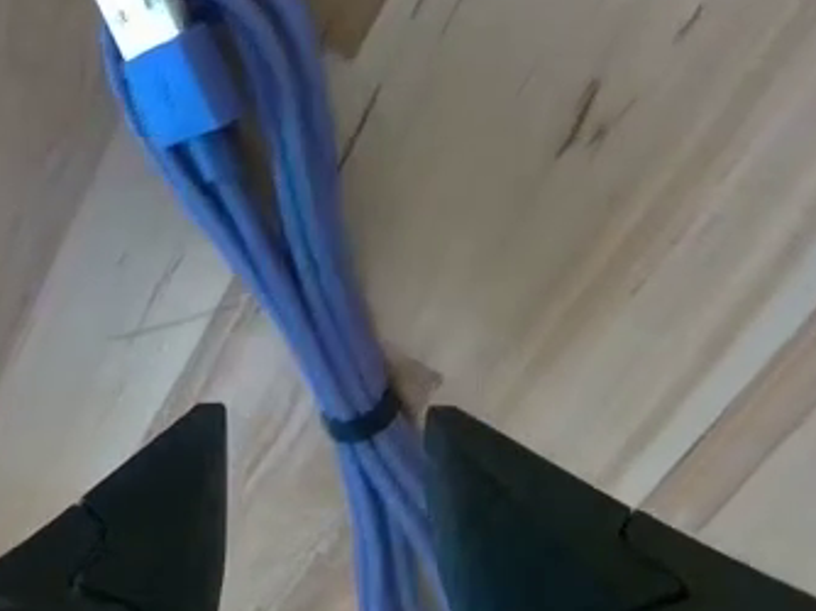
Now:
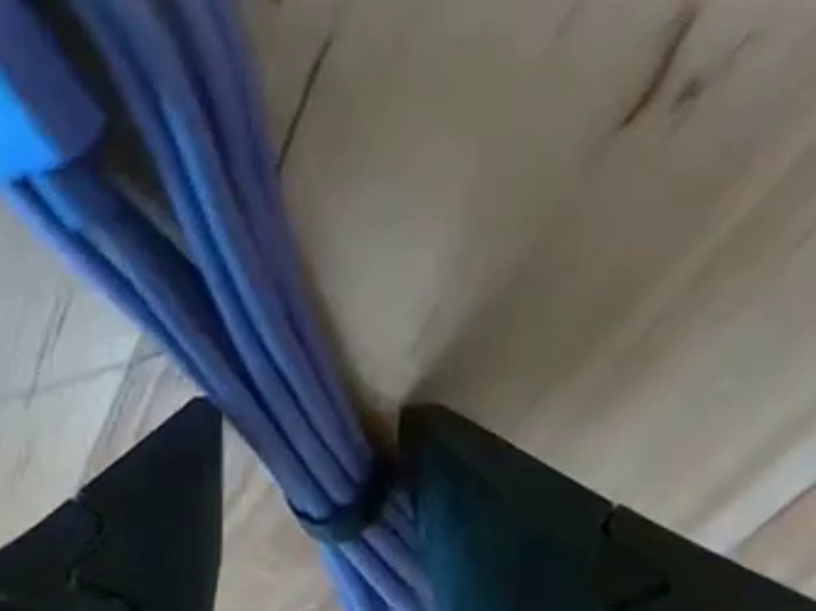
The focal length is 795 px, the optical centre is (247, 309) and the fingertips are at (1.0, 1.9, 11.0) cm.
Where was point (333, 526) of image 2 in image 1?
[352, 428]
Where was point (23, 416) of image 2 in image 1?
[125, 353]
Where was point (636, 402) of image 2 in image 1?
[572, 358]
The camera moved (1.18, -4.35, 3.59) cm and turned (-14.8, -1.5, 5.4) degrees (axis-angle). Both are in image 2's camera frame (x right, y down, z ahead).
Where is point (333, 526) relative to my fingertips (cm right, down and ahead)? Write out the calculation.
Same point in image 1: (352, 428)
Lens distortion: small
With the camera's turn undone = (352, 428) rotated by (14.8, 1.5, -5.4) degrees = (374, 210)
Disparity in y = 210 − 526 = -316 px
Pixels from centre = 210 − 309 = -99 px
Depth = (focal length × move down − pixels from centre × move ahead) / disparity = (795 × (-4.35) − (-99) × 3.59) / (-316) = (-3458.25 − (-355.41)) / (-316) = -3102.84 / (-316) = 9.8 cm
Right of the camera = (x − centre x) × depth / focal length = (333 − 247) × 9.8 / 795 = 1.1 cm
Down from the camera = (y − centre y) × depth / focal length = (526 − 309) × 9.8 / 795 = 2.7 cm
From the fingertips = (right, down, depth) − fingertips = (1.1, 2.7, 9.8) − (1.0, 1.9, 11.0) = (0.1, 0.8, -1.2) cm
If I closed now, would that point be between the fingertips? yes
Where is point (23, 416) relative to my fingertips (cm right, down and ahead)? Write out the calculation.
Same point in image 1: (125, 353)
Lens distortion: small
With the camera's turn undone = (125, 353) rotated by (14.8, 1.5, -5.4) degrees = (139, 156)
Disparity in y = 156 − 416 = -260 px
Pixels from centre = 156 − 309 = -153 px
Depth = (focal length × move down − pixels from centre × move ahead) / disparity = (795 × (-4.35) − (-153) × 3.59) / (-260) = (-3458.25 − (-549.27)) / (-260) = -2908.98 / (-260) = 11.2 cm
Right of the camera = (x − centre x) × depth / focal length = (23 − 247) × 11.2 / 795 = -3.2 cm
Down from the camera = (y − centre y) × depth / focal length = (416 − 309) × 11.2 / 795 = 1.5 cm
From the fingertips = (right, down, depth) − fingertips = (-3.2, 1.5, 11.2) − (1.0, 1.9, 11.0) = (-4.2, -0.4, 0.2) cm
If I closed now, would that point be between the fingertips? maybe
